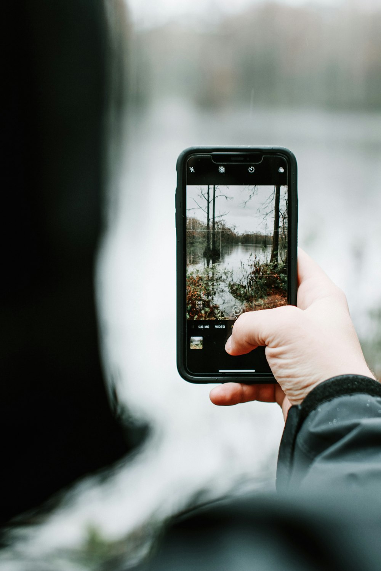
[request] How broad is the smartphone, in millimetres?
[reply] approx. 76 mm
[request] I need the width of the black phone case. Use millimetres.
[reply] approx. 76 mm
[request] The length of the black phone case is what, in millimetres?
[reply] approx. 152 mm
[request] how long the smartphone is, in millimetres?
[reply] approx. 151 mm
[request] Estimate the true distance between the smartphone seen at (232,253) and the black phone case seen at (182,255). Use millimetres.
[reply] approx. 33 mm
